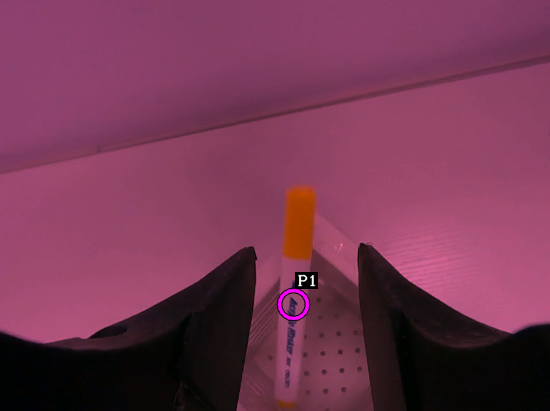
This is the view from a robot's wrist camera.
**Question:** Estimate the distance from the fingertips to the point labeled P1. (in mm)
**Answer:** 38 millimetres

